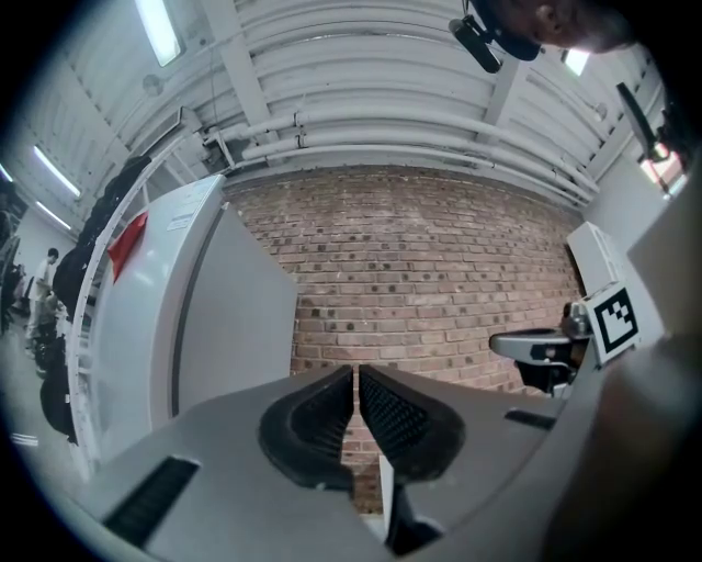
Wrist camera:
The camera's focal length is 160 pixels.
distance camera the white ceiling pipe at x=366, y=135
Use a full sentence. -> Looking through the camera, the white ceiling pipe at x=366, y=135 is about 0.915 metres away.
